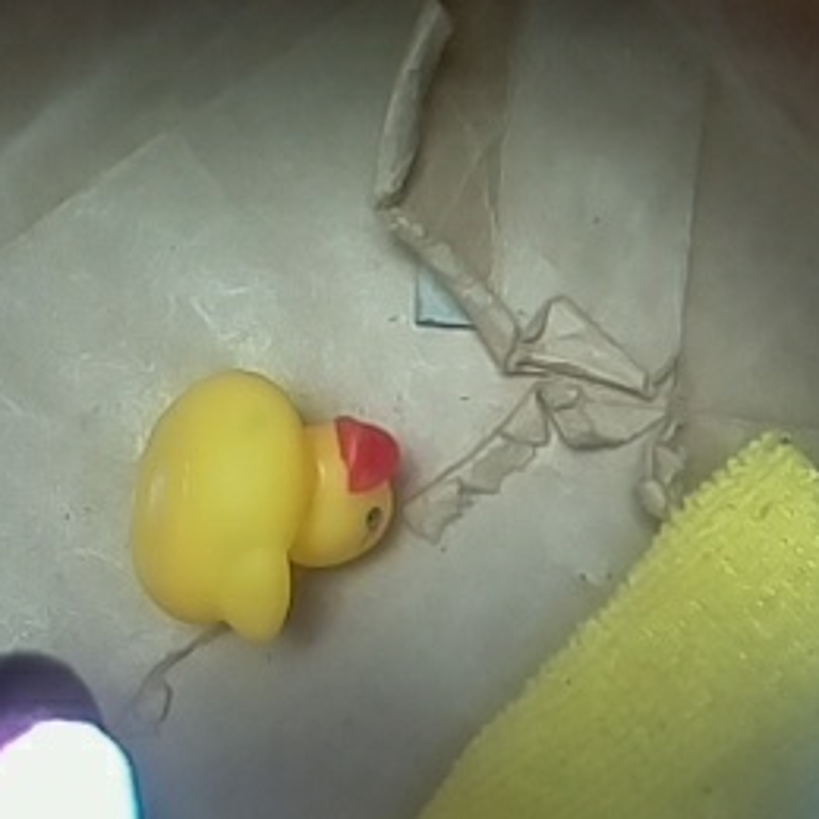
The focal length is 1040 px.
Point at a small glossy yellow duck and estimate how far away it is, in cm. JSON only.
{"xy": [253, 489], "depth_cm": 12.4}
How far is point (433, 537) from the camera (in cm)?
14.5
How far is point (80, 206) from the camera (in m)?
0.148
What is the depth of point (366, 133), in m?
0.152
